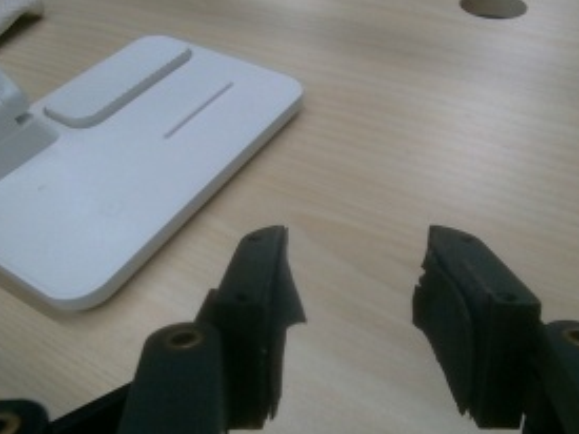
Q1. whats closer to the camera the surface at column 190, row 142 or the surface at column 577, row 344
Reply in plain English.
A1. Depth-wise, of the surface at column 190, row 142 and the surface at column 577, row 344, the nearer is the surface at column 577, row 344.

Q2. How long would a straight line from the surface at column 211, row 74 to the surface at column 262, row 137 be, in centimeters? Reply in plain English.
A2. The surface at column 211, row 74 and the surface at column 262, row 137 sit about 6.1 centimetres from each other.

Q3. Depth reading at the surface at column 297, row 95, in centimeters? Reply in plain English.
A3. The camera's distance to the surface at column 297, row 95 comes out to 25.3 centimetres.

